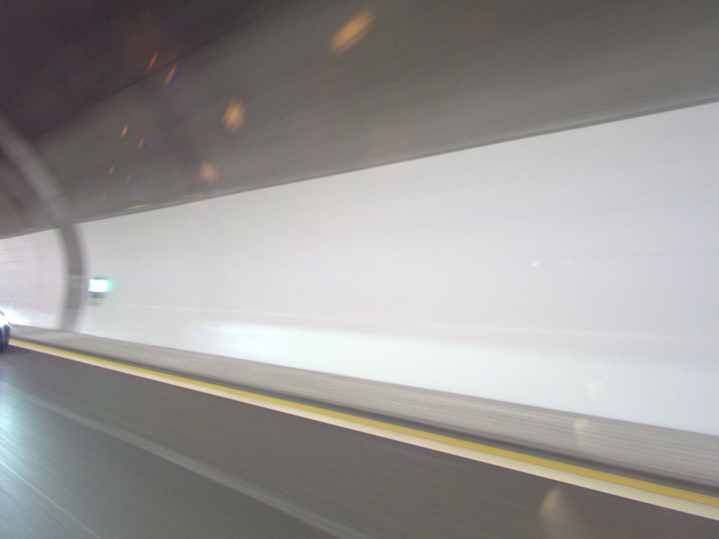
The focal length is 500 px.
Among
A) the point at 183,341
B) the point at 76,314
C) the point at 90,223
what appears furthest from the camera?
the point at 76,314

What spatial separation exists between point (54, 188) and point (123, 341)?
4915 millimetres

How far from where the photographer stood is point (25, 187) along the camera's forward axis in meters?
14.5

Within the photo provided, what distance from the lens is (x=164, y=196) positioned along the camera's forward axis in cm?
1056

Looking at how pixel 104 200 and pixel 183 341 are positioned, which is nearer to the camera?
pixel 183 341

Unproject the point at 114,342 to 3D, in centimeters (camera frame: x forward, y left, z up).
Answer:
(1212, 615, -174)

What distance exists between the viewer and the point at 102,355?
9913 mm

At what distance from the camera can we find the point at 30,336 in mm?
13822

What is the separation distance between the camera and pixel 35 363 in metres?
9.24

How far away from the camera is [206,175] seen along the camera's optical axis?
9.47 m

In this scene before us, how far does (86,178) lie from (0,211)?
7.18 metres

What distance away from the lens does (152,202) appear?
35.9ft

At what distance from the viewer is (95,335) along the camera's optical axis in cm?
1291

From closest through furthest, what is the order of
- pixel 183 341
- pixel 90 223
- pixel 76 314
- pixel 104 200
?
pixel 183 341 < pixel 104 200 < pixel 90 223 < pixel 76 314

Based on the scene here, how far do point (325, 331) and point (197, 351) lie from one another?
341cm

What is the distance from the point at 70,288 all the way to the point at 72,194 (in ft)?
9.97

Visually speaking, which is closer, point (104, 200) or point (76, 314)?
point (104, 200)

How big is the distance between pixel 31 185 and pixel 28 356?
640 cm

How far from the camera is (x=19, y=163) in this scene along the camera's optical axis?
45.6 ft

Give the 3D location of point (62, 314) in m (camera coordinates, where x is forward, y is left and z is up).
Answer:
(14.75, 9.11, -1.33)

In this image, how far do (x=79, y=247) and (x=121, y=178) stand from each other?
3.97 meters

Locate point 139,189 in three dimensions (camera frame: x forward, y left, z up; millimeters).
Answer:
(11044, 5036, 1747)

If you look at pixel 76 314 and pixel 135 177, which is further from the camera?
pixel 76 314
